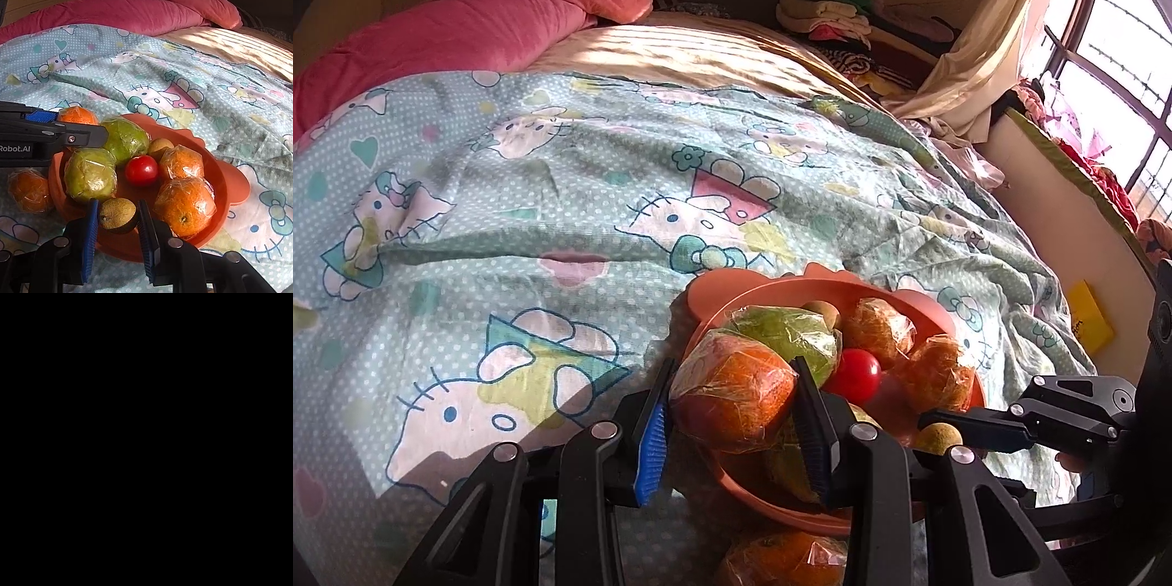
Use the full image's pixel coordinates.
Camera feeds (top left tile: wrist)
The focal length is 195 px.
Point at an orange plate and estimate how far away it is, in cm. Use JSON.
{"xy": [221, 183], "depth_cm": 13.3}
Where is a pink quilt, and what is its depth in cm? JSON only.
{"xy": [113, 7], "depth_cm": 45.3}
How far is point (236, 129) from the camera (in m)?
0.186
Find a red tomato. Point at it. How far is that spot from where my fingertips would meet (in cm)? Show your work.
Where the fingertips would meet: at (119, 211), depth ≈ 12.9 cm
Red tomato: at (140, 170), depth ≈ 14.9 cm
Ahead = object depth - fingertip depth = 14.9 - 12.9 = 2.0 cm
Right of the fingertips ≈ 1.7 cm
Down from the fingertips ≈ -2.7 cm
Distance = sqrt(ahead^2 + right^2 + down^2) = sqrt(2.0^2 + 1.7^2 + (-2.7)^2) = 3.8 cm
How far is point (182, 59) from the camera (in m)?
0.346
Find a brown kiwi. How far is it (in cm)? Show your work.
Pixel: (116, 214)
Opposite edges: (99, 215), (134, 215)
Apparent size = 134 - 99 = 35 px
Physical size ≈ 2.0 cm
Depth = focal length * physical size / apparent size = 195 * 2.0 / 35 = 11.1 cm
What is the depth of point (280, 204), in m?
0.117
